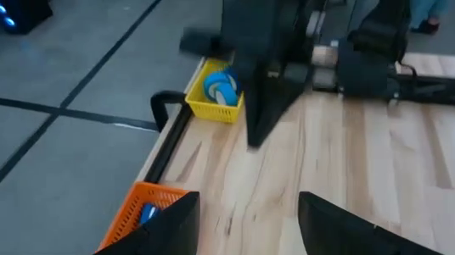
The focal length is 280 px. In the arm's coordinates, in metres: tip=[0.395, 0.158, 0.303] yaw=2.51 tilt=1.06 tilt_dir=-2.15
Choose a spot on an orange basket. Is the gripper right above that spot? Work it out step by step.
Orange basket: at (145, 191)
Going straight down, the gripper lands: below the image
Gap right in the image ≈ -0.167 m
Gap up in the image ≈ 0.185 m
Image right, in the arm's axes = (cos(yaw), sin(yaw)) = (cos(2.51), sin(2.51)) = (-0.807, 0.590)
Image up, in the arm's axes = (-sin(yaw), cos(yaw)) = (-0.590, -0.807)
Move = gap right * image right + gap up * image up = -0.167 * (-0.807, 0.590) + 0.185 * (-0.590, -0.807) = (0.026, -0.248) m
Target = tip + move = (0.395, 0.158) + (0.026, -0.248) = (0.421, -0.090) m
Distance to move = sqrt(0.026^2 + (-0.248)^2) = 0.249 m
Lined up (within 0.02 m)? 0.249 >= 0.02, so no
